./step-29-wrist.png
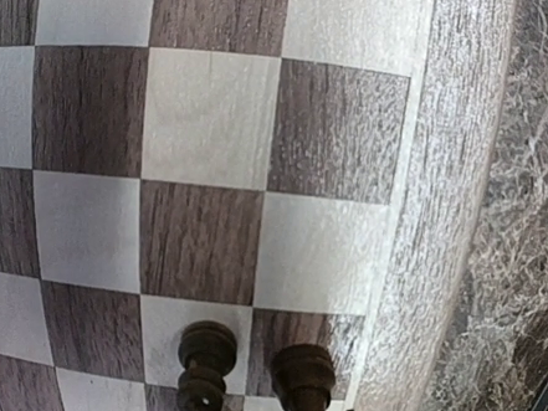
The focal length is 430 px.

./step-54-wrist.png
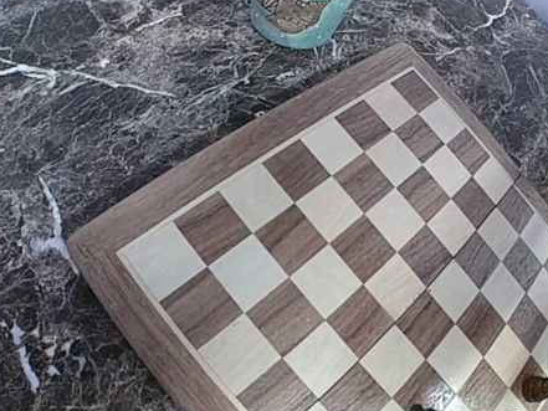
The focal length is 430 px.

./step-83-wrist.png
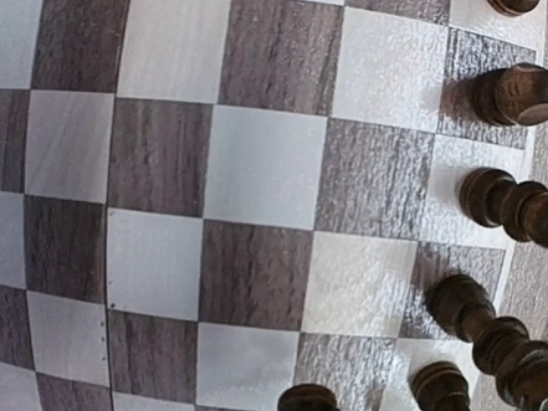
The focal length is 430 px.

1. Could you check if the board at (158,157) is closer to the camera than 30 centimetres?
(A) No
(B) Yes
(B) Yes
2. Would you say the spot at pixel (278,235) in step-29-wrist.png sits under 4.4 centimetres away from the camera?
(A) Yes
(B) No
(B) No
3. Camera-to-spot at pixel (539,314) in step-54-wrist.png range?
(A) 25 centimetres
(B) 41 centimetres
(A) 25 centimetres
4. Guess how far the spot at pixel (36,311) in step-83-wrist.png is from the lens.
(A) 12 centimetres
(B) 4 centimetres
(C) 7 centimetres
(A) 12 centimetres
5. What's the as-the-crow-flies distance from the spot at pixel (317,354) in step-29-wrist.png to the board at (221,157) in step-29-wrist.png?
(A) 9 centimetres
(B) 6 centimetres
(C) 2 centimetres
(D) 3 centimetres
(B) 6 centimetres
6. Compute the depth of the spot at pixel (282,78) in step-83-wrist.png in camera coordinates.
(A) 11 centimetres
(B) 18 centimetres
(A) 11 centimetres
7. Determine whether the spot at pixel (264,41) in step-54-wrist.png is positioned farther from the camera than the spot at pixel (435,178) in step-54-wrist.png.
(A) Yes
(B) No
(A) Yes
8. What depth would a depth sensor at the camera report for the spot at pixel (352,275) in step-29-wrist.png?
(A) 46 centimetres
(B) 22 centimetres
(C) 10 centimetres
(C) 10 centimetres
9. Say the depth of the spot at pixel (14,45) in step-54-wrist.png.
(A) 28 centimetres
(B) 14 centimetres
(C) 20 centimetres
(A) 28 centimetres
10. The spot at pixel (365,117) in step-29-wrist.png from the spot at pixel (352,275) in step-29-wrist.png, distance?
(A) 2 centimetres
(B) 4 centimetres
(B) 4 centimetres
